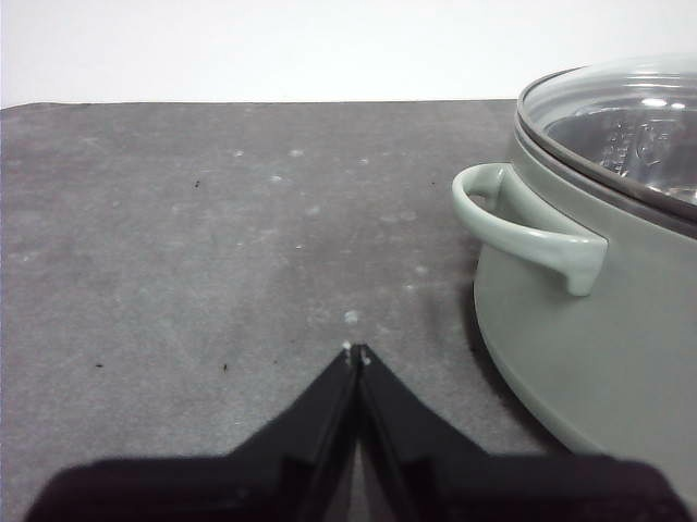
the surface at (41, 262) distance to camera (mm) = 376
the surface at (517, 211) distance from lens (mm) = 209
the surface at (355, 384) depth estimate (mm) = 109
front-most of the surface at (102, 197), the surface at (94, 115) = surface at (102, 197)
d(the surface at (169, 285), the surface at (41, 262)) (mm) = 109
